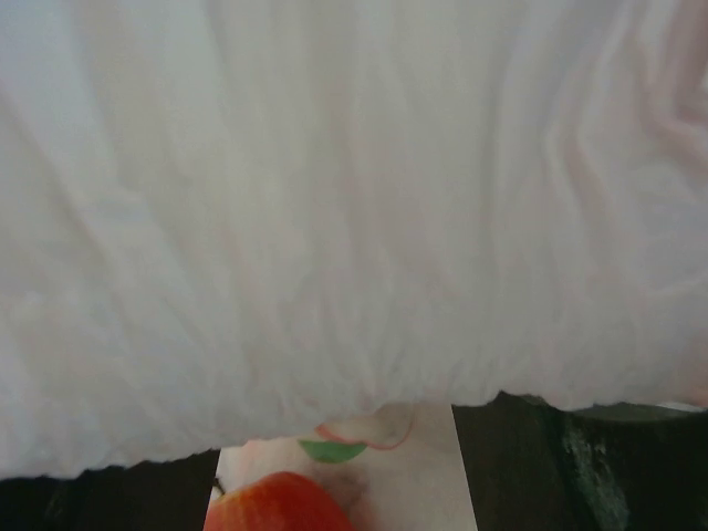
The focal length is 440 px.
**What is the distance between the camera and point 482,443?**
8.6 cm

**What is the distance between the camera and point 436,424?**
17.0 cm

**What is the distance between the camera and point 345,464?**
19.0 cm

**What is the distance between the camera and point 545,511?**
6.4 cm

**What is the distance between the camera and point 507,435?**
7.3 cm

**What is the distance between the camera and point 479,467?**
9.0 cm

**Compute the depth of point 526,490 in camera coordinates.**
6.6 cm

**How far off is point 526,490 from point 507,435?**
0.9 cm

